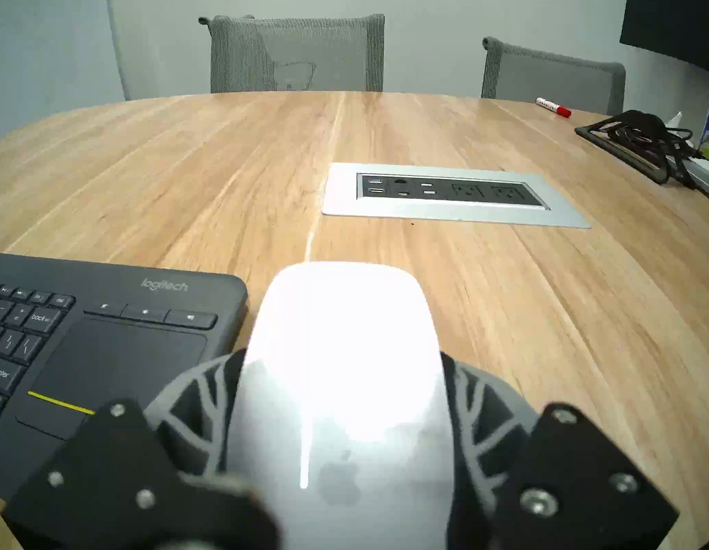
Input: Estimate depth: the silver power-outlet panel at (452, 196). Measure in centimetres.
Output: Looks like 32 centimetres.
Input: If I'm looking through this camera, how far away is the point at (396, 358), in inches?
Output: Its depth is about 4 inches.
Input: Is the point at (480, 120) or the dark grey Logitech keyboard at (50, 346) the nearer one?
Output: The dark grey Logitech keyboard at (50, 346).
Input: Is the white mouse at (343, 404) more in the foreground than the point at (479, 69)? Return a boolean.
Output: True
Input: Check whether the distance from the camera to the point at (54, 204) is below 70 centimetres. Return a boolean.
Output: True
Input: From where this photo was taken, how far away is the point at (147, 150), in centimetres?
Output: Roughly 41 centimetres.
